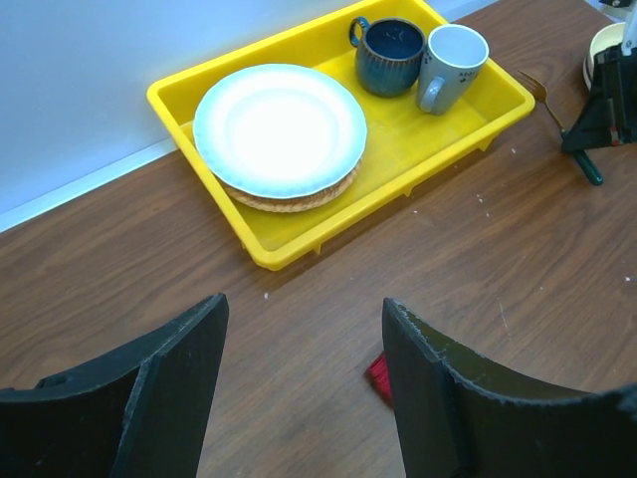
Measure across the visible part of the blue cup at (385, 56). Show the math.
Physical size ≈ 7.9 cm
Edges: (356, 56), (421, 58)
Size in pixels = sqrt((421 - 356)^2 + (58 - 56)^2) = 65 px
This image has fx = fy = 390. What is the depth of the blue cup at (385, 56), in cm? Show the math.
Depth = focal length * physical size / size in pixels = 390 * 7.9 / 65 = 47.4 cm
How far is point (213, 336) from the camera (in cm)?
12.9
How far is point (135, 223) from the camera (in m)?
0.406
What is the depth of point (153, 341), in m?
0.098
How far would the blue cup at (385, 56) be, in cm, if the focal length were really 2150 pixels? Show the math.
Depth = focal length * physical size / size in pixels = 2150 * 7.9 / 65 = 261.3 cm
